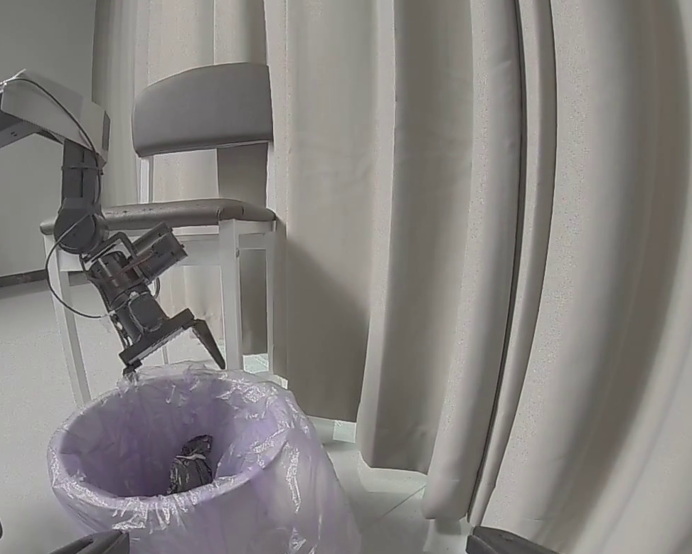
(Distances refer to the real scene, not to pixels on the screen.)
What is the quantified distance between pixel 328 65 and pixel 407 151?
0.255 metres

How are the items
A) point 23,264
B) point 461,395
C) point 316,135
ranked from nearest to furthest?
point 461,395 → point 316,135 → point 23,264

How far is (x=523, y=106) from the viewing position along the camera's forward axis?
35.7 cm

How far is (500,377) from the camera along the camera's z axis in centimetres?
40.7

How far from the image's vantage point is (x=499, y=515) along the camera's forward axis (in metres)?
0.391

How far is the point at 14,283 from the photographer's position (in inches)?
90.27

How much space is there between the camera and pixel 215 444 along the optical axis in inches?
14.99

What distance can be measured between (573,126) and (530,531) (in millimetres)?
437

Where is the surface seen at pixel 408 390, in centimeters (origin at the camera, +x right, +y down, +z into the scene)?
(9.7, 16.6, 53.5)

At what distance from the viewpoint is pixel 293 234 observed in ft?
2.204

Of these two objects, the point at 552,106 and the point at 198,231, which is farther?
the point at 198,231

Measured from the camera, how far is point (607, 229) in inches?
11.95

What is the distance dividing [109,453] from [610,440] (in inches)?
22.28

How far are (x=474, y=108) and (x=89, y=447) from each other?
0.538 m

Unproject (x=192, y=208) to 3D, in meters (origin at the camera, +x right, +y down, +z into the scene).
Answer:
(-0.213, -0.103, 0.498)

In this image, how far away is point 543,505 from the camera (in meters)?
0.351

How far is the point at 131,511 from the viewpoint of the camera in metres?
0.194

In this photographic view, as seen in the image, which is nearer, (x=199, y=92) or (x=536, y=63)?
(x=536, y=63)

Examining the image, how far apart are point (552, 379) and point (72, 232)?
1.840 ft

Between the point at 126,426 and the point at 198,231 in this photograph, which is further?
the point at 198,231

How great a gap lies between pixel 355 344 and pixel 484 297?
338 mm

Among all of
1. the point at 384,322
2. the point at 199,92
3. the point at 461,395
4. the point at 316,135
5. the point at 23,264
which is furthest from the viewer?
the point at 23,264

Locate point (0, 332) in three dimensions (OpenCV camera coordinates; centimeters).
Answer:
(-154.1, 17.5, 121.1)
